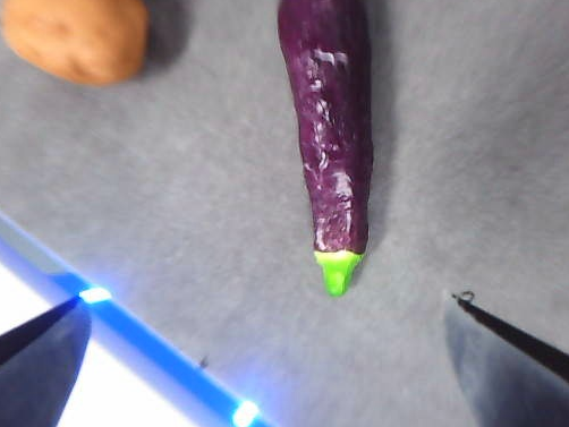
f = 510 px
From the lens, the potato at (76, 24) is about 0.268 metres away.
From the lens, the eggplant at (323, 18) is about 0.244 metres away.
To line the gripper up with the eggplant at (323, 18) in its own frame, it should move 0.024 metres right and 0.069 metres up.
